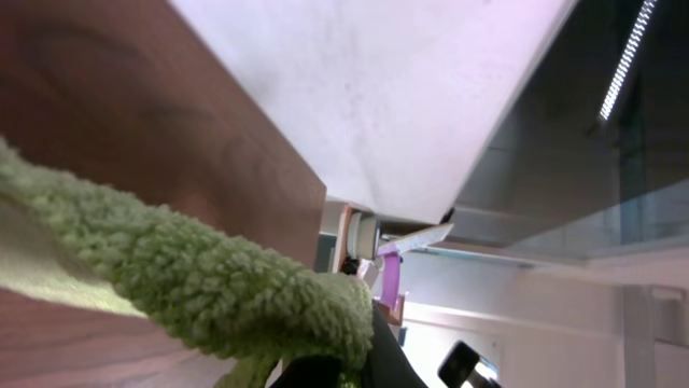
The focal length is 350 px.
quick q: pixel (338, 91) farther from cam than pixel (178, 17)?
yes
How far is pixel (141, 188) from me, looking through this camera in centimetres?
approximately 31.6 cm
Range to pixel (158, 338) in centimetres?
approximately 36.5 cm
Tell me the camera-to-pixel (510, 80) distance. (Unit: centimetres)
approximately 44.6 cm
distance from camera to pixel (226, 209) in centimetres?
approximately 46.9 cm
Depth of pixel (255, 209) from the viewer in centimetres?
approximately 55.6 cm
